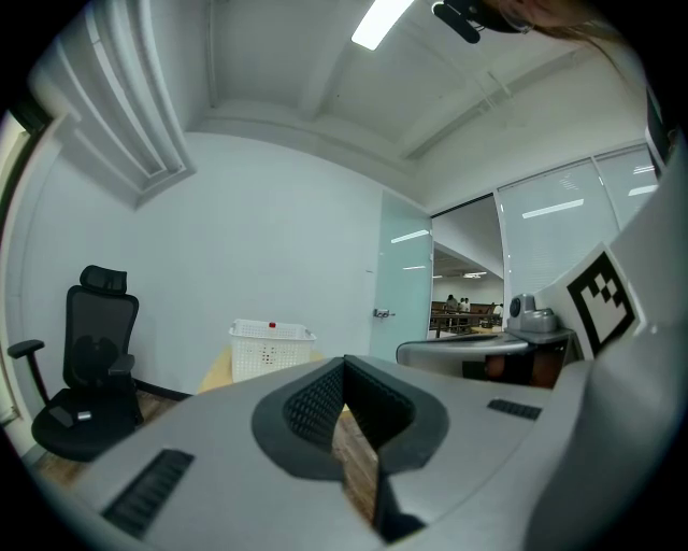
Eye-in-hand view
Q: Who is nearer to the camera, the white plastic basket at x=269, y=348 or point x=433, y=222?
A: The white plastic basket at x=269, y=348 is nearer.
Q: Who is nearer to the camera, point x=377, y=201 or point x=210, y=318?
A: Point x=210, y=318 is nearer.
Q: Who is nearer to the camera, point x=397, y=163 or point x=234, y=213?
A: Point x=234, y=213 is nearer.
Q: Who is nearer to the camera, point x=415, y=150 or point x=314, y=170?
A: Point x=314, y=170 is nearer.
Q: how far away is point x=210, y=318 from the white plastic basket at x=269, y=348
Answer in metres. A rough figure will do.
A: approx 0.9 meters
